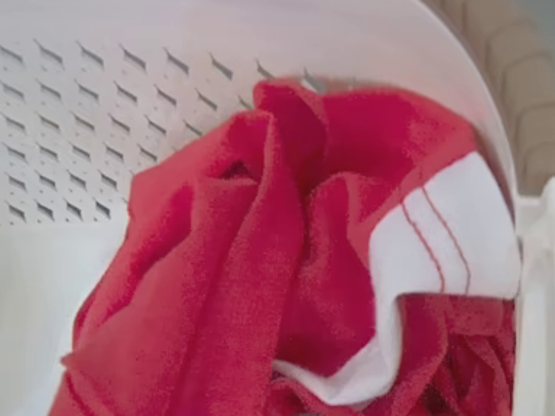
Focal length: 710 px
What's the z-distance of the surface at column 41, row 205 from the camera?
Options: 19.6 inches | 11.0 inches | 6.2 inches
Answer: 11.0 inches
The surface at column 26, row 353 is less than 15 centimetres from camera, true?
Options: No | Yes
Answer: No
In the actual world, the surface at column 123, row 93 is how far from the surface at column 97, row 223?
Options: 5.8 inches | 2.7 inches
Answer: 2.7 inches
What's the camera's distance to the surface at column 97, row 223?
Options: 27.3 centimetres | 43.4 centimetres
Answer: 27.3 centimetres
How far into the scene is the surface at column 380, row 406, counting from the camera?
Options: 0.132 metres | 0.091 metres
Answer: 0.132 metres
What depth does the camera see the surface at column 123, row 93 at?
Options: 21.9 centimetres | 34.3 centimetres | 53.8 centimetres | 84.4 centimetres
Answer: 21.9 centimetres
